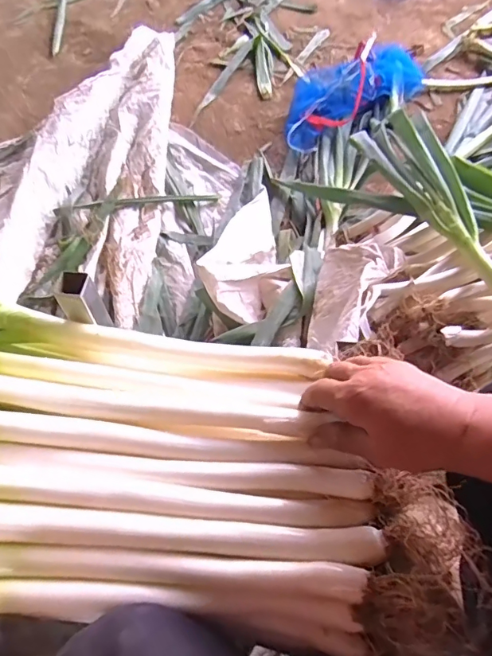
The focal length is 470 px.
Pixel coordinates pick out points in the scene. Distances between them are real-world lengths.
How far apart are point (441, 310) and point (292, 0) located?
4.004ft

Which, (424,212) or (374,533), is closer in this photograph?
(374,533)

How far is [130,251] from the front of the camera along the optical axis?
904 mm

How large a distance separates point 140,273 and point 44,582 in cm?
63.6

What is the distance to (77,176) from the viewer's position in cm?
106.4

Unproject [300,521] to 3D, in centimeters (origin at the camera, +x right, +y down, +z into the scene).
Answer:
(4.0, 14.1, 34.1)

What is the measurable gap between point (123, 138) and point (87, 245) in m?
0.324

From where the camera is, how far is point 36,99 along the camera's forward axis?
3.980 feet

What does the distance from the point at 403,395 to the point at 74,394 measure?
0.834 feet

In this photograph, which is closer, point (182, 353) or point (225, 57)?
point (182, 353)

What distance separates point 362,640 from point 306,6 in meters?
1.573

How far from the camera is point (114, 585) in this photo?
0.321 meters

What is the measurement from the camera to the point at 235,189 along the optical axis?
101.6cm

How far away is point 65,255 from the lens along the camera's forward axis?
92.4 cm

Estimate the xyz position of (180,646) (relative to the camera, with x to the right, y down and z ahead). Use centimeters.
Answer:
(-3.8, 18.4, 27.1)

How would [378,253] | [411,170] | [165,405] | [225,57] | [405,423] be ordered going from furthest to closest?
[225,57] > [411,170] > [378,253] > [165,405] > [405,423]

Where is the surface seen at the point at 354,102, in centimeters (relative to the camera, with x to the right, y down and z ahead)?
(24.8, -51.4, 106.7)

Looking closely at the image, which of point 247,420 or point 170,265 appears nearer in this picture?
point 247,420

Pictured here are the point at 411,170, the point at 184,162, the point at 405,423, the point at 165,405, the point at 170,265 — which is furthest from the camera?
the point at 184,162

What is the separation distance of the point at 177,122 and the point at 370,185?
0.496m

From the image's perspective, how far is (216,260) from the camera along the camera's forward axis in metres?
0.791

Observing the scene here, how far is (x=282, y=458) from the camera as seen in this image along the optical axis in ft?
1.182

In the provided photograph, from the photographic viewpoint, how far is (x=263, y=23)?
135.0 cm
